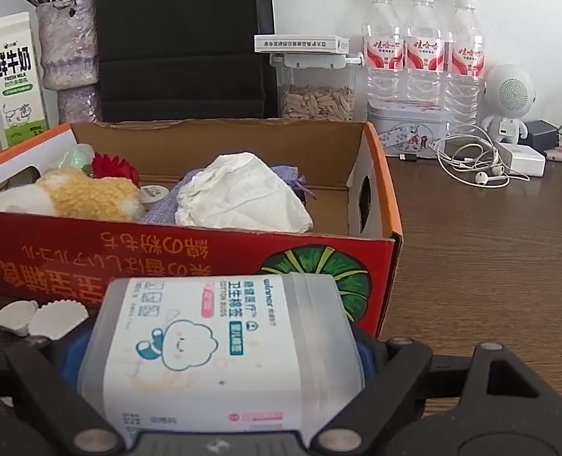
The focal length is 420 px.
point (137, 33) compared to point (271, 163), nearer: point (271, 163)
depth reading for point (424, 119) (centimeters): 49.2
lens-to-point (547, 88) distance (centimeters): 55.1
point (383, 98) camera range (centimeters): 55.0
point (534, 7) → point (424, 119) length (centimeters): 30.9
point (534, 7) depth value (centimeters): 49.8
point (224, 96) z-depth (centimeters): 53.7
